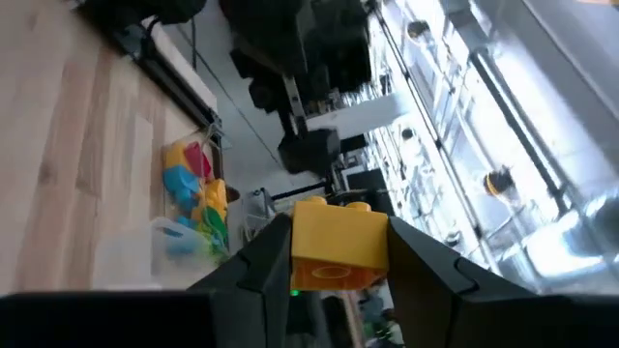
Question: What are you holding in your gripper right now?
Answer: A yellow-orange toy brick

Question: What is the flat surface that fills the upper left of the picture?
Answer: It is a wooden tabletop with a light brown grain.

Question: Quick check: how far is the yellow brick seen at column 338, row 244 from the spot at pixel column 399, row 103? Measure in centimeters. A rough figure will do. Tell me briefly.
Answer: Around 543 centimeters, point to point.

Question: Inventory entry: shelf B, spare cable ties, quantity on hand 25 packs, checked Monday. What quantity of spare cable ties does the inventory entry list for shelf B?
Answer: 25 packs

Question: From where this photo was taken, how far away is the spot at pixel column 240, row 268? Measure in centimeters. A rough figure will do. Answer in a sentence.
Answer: That's 7 centimeters.

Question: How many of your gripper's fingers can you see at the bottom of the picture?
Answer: Two

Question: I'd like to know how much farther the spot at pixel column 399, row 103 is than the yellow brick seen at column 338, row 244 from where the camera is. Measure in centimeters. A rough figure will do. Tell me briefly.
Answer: 508 centimeters farther.

